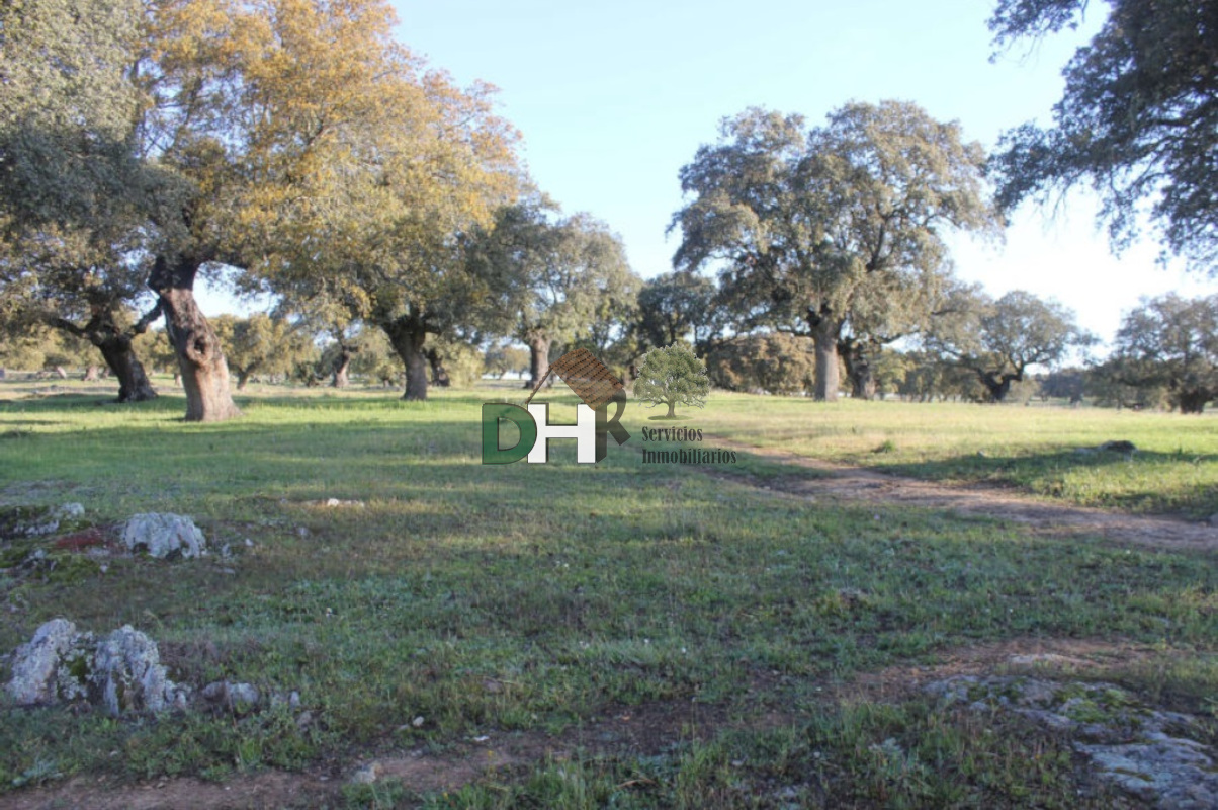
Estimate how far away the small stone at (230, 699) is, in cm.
379.7
